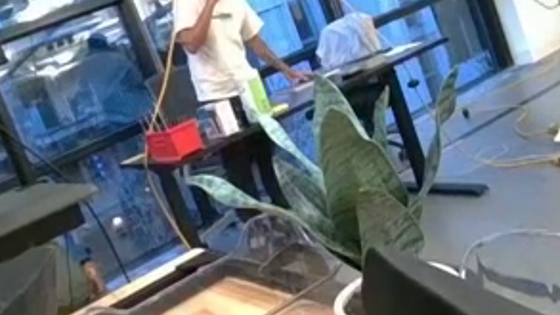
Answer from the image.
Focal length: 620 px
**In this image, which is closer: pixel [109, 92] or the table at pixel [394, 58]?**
The table at pixel [394, 58].

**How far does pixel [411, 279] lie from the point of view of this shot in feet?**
About 0.3 feet.

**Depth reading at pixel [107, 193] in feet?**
About 12.0 feet.

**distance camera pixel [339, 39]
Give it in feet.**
About 11.8 feet.

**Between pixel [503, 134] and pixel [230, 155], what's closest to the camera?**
Pixel [230, 155].

